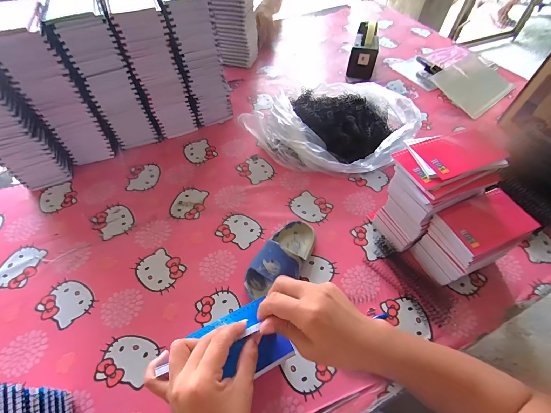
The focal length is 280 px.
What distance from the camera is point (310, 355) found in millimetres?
265

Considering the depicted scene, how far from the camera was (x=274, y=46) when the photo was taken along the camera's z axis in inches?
42.31

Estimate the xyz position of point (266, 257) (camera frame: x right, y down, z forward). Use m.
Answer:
(-0.015, 0.086, 0.471)

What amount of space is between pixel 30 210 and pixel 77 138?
17.7 centimetres

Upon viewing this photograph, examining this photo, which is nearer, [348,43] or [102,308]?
[102,308]

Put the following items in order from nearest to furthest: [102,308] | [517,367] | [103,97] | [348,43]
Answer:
1. [102,308]
2. [103,97]
3. [348,43]
4. [517,367]

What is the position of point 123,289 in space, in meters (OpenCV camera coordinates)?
(-0.267, 0.147, 0.482)

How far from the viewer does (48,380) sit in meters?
0.396

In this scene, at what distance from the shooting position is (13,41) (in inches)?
17.59

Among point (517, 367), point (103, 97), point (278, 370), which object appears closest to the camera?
point (278, 370)

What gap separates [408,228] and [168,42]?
0.579 m

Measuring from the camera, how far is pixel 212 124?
0.744 metres

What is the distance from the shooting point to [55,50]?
48.2cm

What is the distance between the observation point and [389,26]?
1.128 meters

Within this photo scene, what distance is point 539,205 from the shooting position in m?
0.553

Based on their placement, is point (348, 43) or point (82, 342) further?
point (348, 43)

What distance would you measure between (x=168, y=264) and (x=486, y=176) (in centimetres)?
55.1

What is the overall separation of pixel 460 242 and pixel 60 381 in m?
0.618

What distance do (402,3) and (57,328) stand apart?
2560mm

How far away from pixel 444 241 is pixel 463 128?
1.537 feet

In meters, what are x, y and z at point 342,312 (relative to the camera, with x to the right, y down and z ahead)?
(0.064, 0.102, 0.267)

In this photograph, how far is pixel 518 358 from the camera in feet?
3.973

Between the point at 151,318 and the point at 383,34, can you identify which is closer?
the point at 151,318
